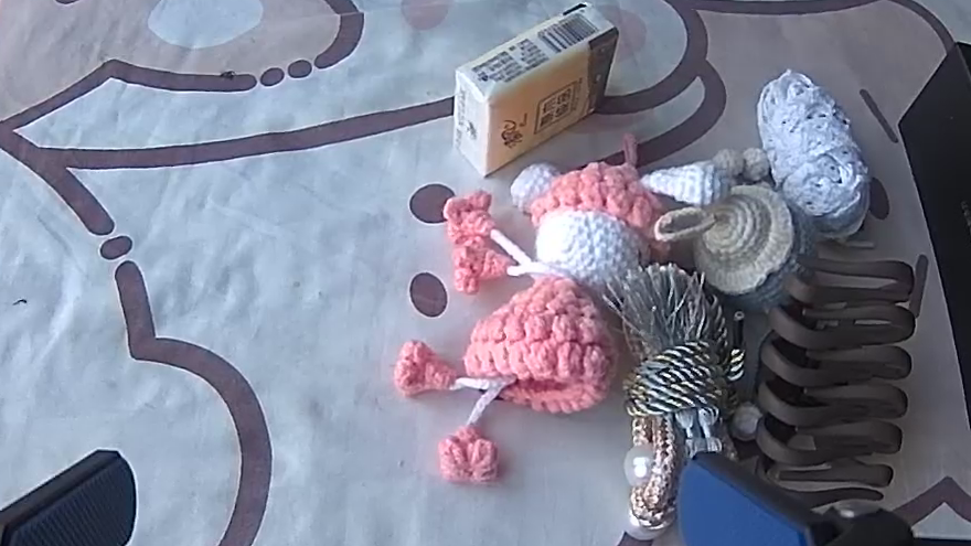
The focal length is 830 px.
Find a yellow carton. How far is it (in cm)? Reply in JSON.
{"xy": [536, 85], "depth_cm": 32.9}
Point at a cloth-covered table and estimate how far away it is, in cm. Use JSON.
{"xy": [232, 124], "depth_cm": 38.2}
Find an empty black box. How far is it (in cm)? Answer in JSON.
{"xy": [960, 235], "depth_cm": 32.4}
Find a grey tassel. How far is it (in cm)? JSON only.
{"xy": [680, 357], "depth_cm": 28.9}
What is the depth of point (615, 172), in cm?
31.0
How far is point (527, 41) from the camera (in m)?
0.33
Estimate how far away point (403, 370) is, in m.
0.30
